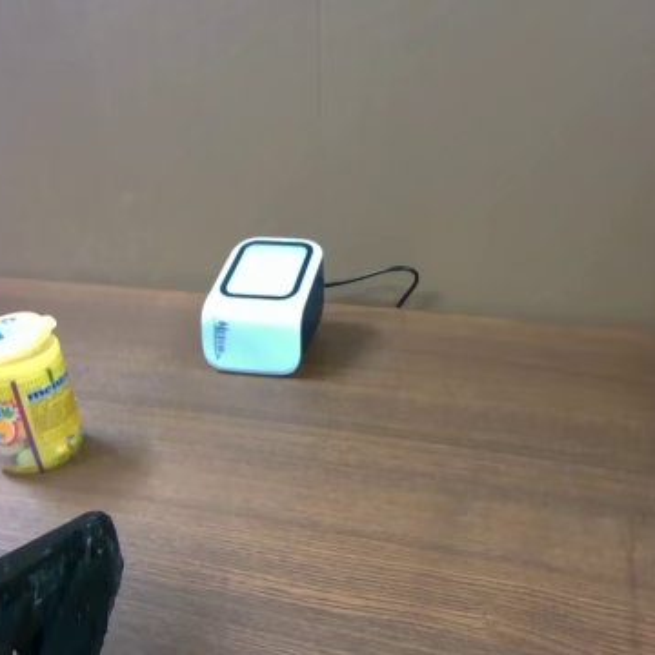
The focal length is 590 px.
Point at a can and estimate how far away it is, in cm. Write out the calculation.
Position in the image: (11, 362)
Edge pixels: (0, 316), (39, 472)
Size in pixels = sqrt((39 - 0)^2 + (472 - 316)^2) = 161 px
Real size: about 10.7 cm
Distance from the camera = focal length * real size / size in pixels = 590 * 10.7 / 161 = 39.2 cm
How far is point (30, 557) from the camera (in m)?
0.07
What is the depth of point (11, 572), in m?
0.07
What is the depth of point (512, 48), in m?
0.54
